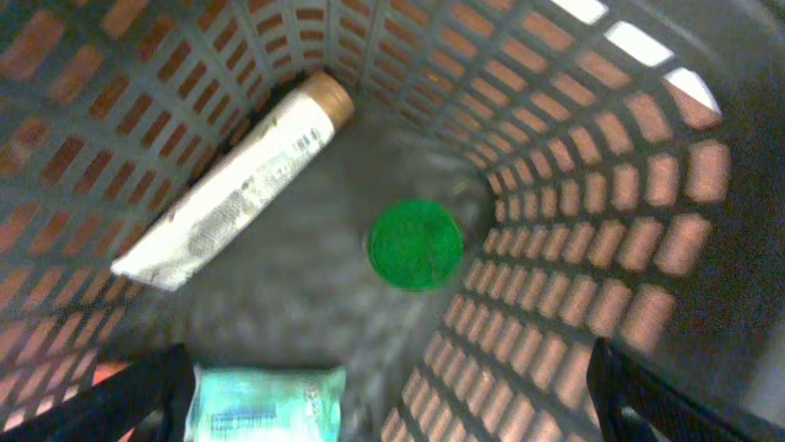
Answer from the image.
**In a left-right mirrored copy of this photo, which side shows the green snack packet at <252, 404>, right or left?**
Right.

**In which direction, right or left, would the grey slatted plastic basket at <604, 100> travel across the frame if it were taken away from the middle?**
Right.

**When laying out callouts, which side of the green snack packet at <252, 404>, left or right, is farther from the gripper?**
Left.

